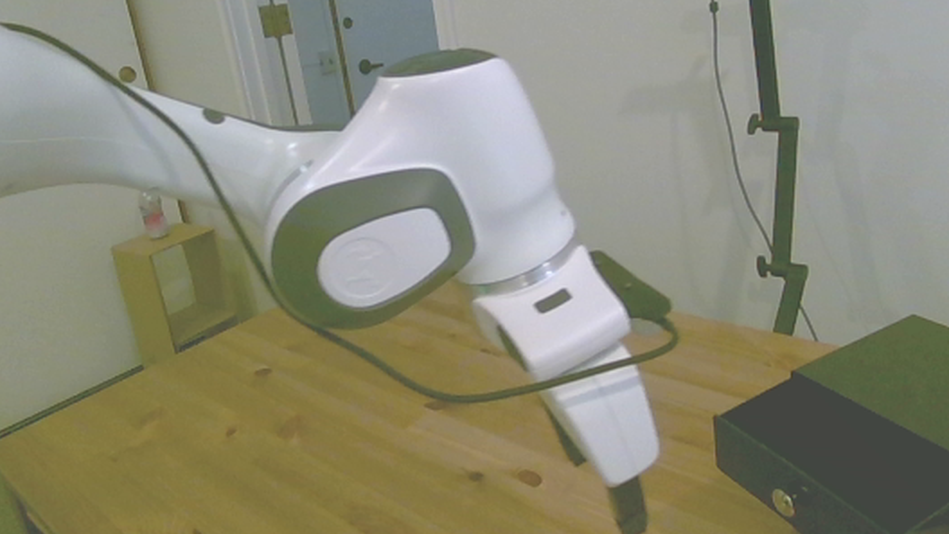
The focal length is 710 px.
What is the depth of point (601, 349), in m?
0.390
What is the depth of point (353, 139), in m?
0.390
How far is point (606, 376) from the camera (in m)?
0.391
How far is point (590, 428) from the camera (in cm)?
38.7
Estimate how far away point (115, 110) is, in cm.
40.9
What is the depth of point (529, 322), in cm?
40.1
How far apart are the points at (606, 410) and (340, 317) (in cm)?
15.4
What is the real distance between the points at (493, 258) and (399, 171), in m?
0.079
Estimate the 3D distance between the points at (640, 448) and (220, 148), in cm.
31.5
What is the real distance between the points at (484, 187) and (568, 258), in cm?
7.4
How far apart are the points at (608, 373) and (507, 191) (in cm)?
11.5
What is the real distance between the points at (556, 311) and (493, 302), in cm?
4.1
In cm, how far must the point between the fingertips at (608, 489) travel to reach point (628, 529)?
5.1
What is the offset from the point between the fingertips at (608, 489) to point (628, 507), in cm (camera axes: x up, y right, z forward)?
1.5, 0.4, -6.0
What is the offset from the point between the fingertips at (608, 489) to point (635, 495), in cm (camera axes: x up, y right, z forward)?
2.4, 0.8, -6.2
